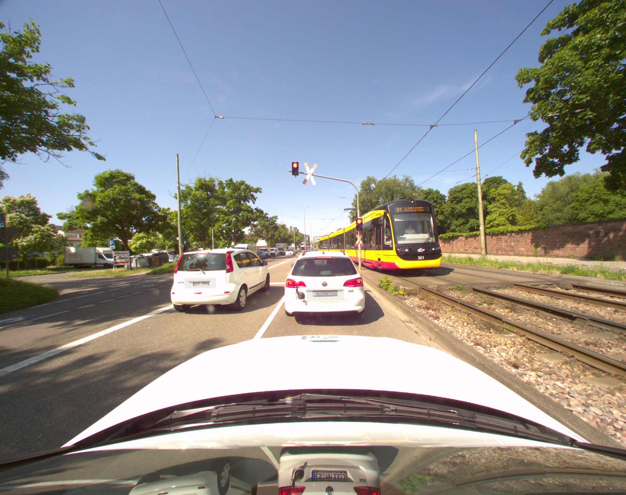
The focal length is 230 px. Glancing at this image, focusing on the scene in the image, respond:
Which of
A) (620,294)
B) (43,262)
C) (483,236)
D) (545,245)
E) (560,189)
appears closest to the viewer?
(620,294)

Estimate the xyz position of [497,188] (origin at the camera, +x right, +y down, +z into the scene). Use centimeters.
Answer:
(6075, -1910, 7919)

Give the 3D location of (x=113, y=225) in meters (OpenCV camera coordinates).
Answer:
(-20.38, -1.98, 23.39)

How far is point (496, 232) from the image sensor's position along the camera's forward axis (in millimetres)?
19137

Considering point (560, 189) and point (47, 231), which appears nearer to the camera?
point (47, 231)

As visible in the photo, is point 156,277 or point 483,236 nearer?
point 156,277

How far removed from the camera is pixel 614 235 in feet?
38.0

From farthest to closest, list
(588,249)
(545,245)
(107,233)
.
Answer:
(107,233)
(545,245)
(588,249)

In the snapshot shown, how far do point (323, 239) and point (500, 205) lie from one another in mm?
61230

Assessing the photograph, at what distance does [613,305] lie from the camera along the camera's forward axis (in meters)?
5.10

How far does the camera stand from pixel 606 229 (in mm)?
11874

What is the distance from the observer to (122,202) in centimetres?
2182

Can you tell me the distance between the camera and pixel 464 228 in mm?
76606

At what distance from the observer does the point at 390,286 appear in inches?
287

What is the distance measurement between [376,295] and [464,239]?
2104cm

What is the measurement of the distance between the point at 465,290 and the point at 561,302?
6.97ft

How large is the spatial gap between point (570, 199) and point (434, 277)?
80.5 metres

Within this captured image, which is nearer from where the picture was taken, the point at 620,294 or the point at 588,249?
the point at 620,294

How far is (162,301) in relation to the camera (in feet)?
23.7

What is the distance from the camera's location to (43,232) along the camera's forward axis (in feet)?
92.9

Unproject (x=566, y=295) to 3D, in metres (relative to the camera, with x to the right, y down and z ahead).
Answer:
(6.48, 1.26, 6.10)

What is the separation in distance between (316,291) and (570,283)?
8339mm

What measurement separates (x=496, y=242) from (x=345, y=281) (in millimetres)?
20552
